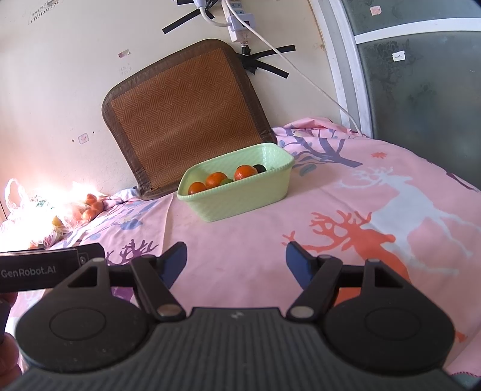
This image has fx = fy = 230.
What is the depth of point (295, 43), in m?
0.521
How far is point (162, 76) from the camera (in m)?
0.490
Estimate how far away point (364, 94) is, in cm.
48.1
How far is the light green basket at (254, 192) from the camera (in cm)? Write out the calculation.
True span ≈ 15.5 cm
Opposite edges: (181, 200), (293, 164)
Span in the image = sqrt((293 - 181)^2 + (200 - 164)^2) = 118 px
Depth = focal length * true span / span in the image = 230 * 15.5 / 118 = 30.2 cm
